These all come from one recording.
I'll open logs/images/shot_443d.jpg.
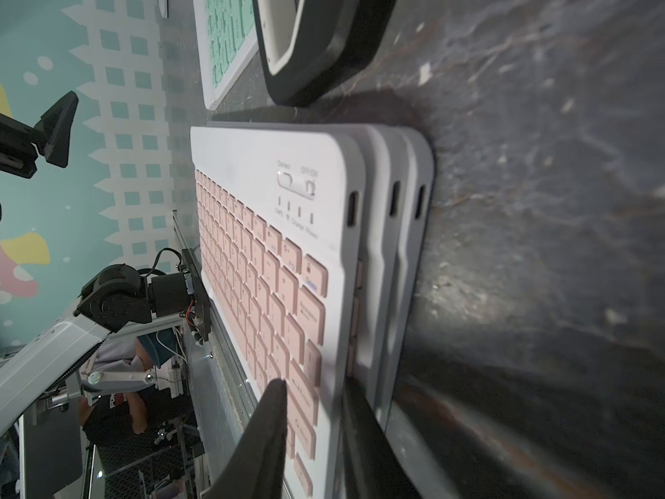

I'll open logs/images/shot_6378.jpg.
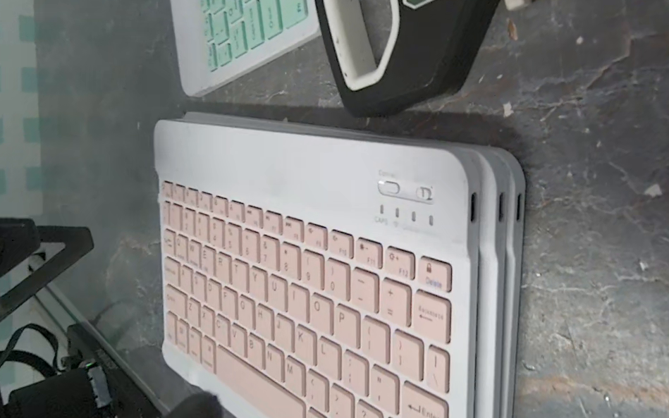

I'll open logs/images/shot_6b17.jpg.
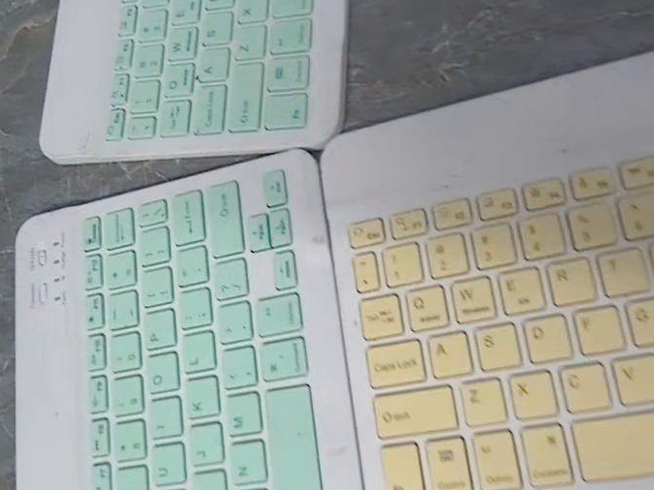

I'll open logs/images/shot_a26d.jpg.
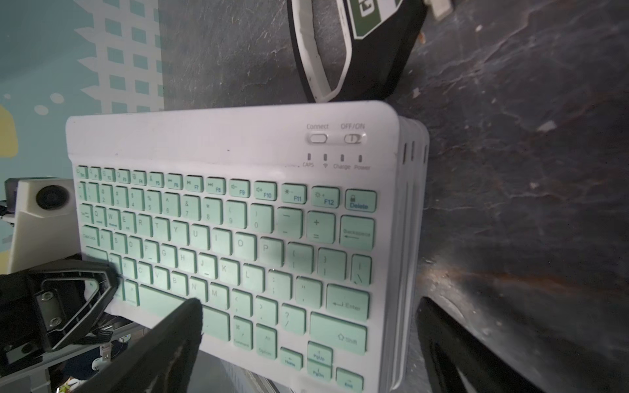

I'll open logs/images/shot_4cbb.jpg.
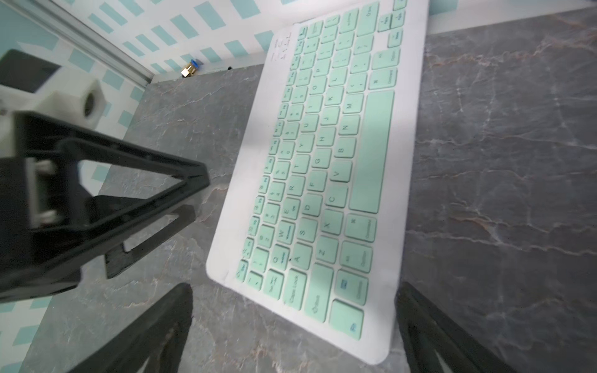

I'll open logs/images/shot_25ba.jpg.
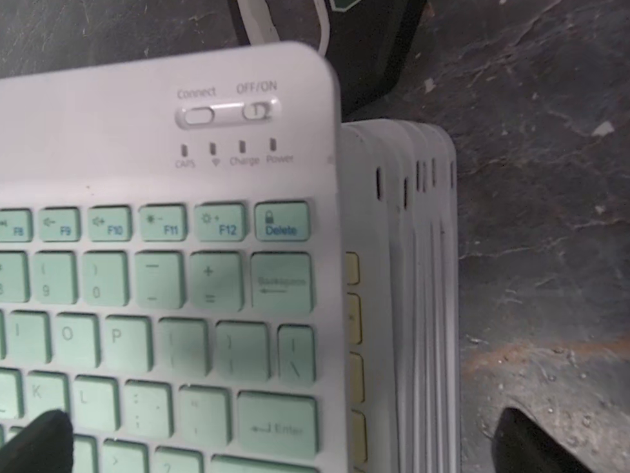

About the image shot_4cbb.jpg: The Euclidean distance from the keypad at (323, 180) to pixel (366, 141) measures 1.6in.
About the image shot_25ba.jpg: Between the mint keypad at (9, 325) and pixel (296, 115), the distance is 4.0in.
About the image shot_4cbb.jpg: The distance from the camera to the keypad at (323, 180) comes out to 6.2in.
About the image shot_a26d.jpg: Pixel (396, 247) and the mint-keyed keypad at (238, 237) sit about 3.3in from each other.
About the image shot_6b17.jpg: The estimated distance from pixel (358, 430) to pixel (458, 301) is 2.3in.
